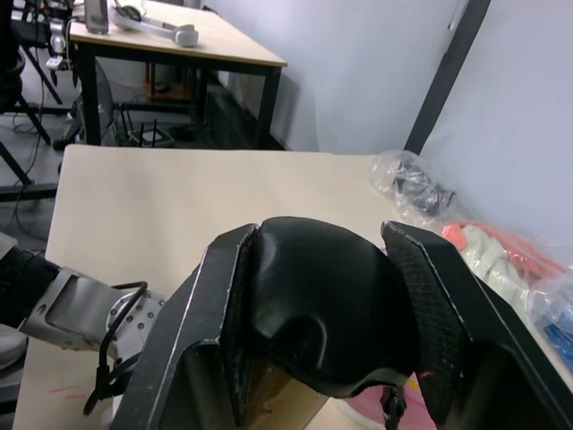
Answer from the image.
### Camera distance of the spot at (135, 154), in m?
Estimated at 0.721 m.

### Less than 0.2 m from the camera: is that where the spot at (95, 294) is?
No

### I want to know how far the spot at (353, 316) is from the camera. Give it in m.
It's roughly 0.069 m from the lens.

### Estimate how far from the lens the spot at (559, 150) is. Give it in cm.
Its depth is about 73.3 cm.

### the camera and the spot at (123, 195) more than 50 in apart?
No

